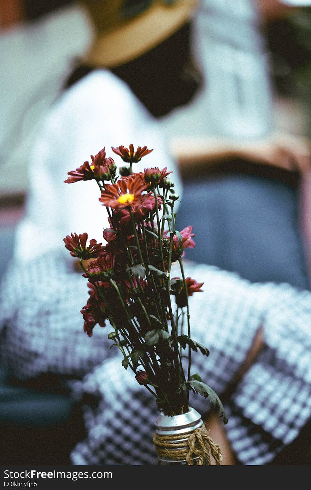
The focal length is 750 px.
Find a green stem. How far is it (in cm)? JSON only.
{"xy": [188, 318], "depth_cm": 95.5}
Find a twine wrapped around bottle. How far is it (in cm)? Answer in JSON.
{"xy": [189, 447], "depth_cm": 91.6}
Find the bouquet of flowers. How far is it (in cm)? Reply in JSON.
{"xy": [142, 277], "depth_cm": 90.5}
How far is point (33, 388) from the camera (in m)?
1.33
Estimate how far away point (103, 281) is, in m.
0.93
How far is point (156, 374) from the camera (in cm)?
93.9
